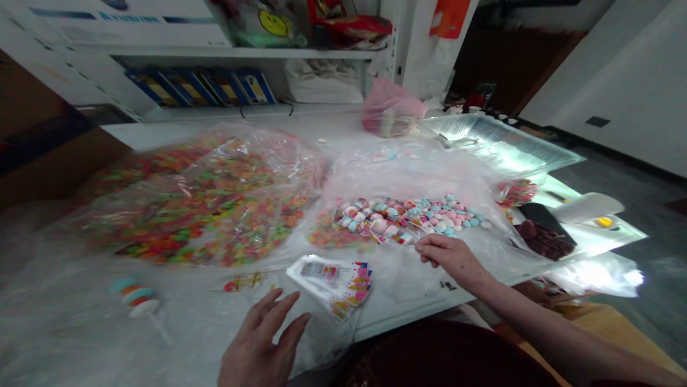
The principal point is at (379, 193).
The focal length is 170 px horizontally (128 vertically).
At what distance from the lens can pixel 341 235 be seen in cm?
40.3

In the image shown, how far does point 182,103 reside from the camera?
0.86m

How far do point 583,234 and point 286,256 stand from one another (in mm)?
725

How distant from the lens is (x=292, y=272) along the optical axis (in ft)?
1.14

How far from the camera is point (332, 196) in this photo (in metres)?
0.41

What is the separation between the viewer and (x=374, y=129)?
0.80 meters

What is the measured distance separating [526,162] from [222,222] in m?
0.99

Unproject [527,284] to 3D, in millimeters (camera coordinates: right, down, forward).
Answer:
(490, 400, 570)

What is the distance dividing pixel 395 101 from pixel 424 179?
540mm

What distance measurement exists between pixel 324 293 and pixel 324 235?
0.467ft

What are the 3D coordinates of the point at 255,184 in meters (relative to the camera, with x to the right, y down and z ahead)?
(-0.349, -0.033, 0.484)

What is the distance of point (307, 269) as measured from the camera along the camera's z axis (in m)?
0.35

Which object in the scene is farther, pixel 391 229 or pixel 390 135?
pixel 390 135

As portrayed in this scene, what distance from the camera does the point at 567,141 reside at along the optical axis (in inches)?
80.17

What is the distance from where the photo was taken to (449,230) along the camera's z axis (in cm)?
44.4

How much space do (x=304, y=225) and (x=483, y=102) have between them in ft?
5.13

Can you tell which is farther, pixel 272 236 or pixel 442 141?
pixel 442 141

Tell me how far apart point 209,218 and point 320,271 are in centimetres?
33.8

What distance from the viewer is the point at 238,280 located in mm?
335

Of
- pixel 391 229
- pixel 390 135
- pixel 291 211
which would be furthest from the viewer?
pixel 390 135

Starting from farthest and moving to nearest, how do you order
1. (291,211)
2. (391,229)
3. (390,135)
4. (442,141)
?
(390,135), (442,141), (291,211), (391,229)

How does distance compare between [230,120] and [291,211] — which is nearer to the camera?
[291,211]

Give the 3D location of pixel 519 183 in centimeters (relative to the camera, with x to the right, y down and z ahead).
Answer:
(38.1, -3.7, 46.9)
